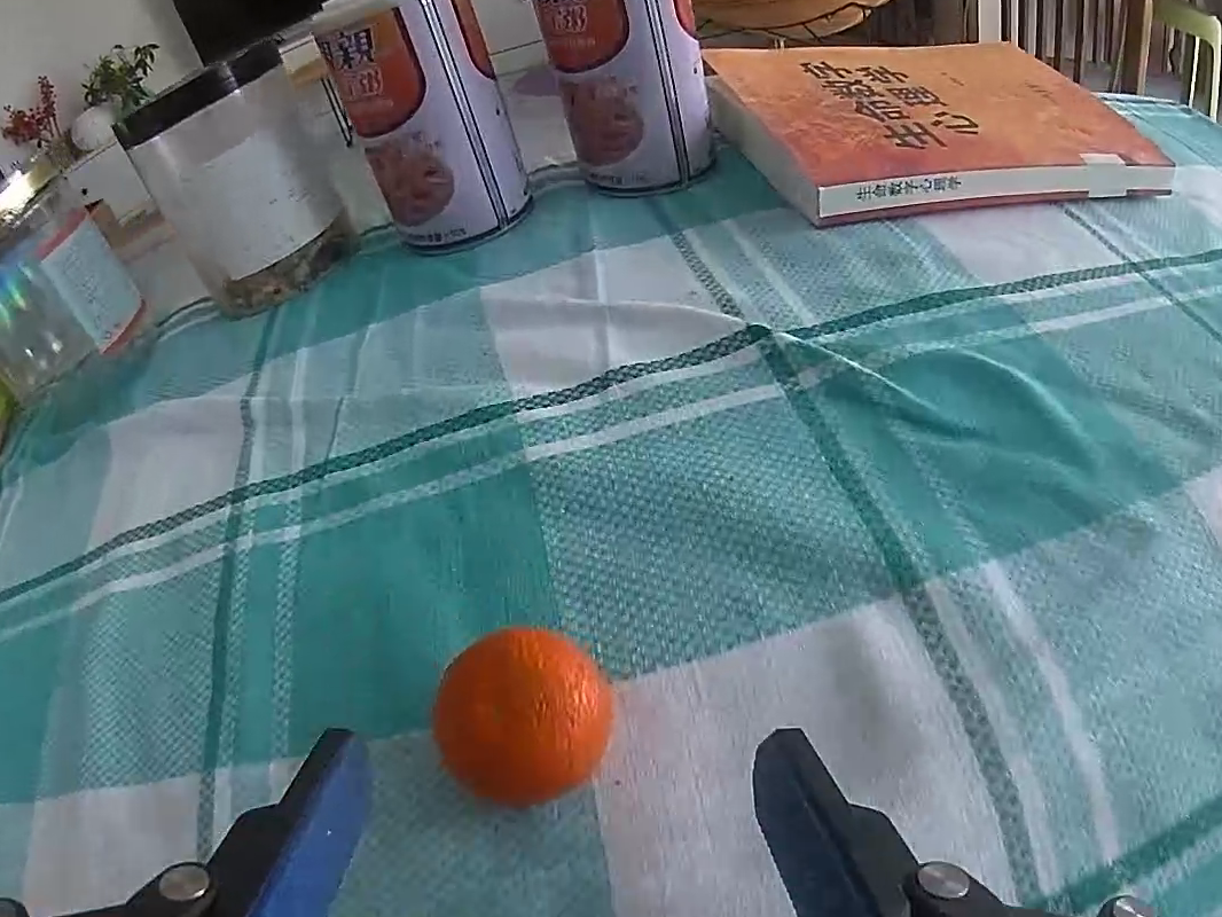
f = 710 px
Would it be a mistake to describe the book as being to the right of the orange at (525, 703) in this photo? no
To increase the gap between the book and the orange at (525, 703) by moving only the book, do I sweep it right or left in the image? right
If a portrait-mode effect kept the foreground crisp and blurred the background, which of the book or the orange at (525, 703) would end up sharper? the orange
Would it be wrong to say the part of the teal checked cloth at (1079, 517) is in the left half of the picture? yes
